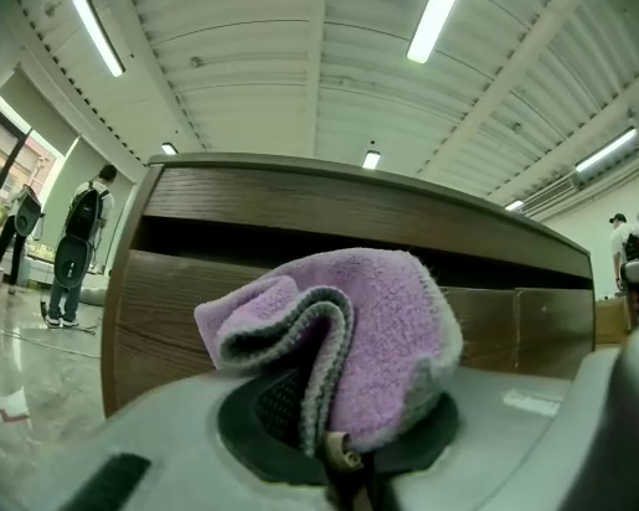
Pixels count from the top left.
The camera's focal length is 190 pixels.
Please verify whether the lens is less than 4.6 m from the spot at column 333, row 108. yes
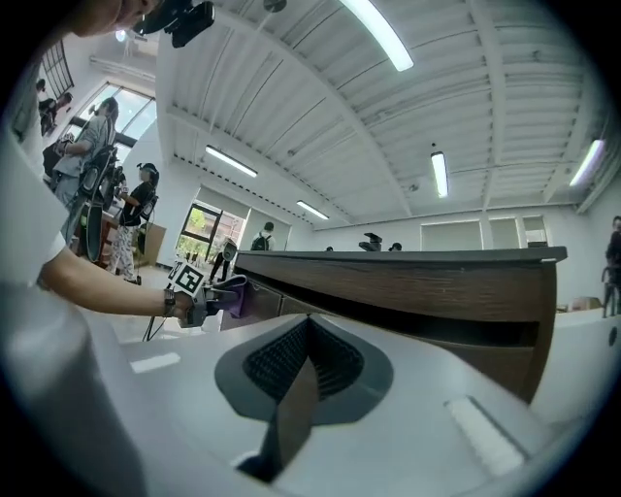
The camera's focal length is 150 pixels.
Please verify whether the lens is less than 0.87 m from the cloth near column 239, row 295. yes
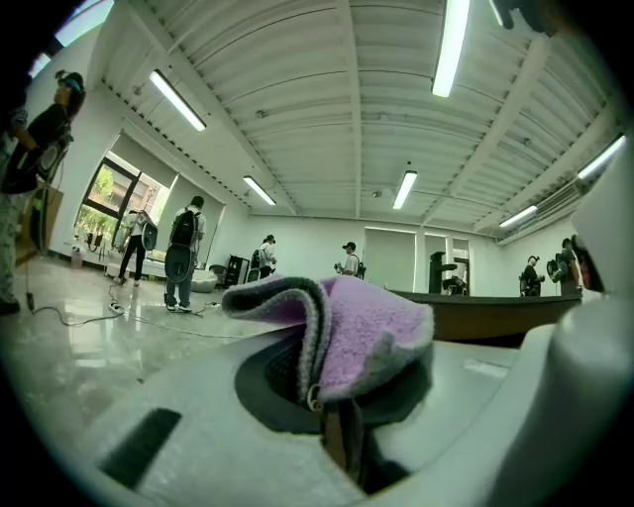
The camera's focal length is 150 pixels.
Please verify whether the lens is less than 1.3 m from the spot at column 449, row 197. no
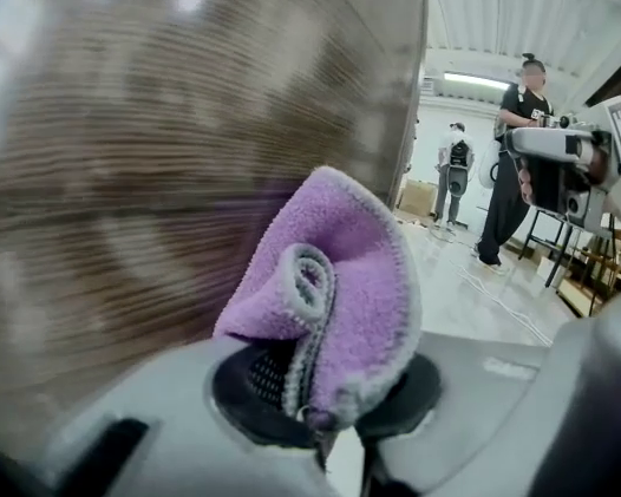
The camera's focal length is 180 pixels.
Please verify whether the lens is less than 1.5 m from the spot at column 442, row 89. no
